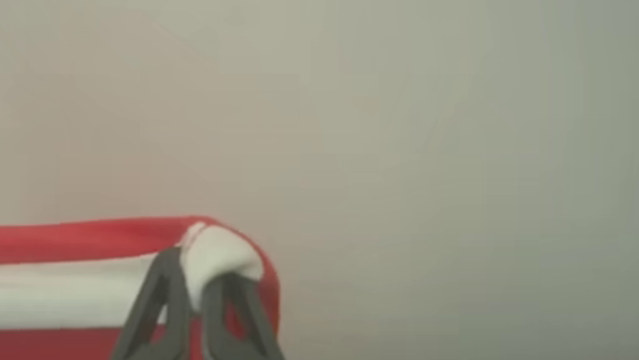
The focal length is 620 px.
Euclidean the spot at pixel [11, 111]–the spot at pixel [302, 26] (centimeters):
19.9
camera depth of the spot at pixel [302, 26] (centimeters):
34.4
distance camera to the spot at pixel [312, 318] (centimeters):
40.6
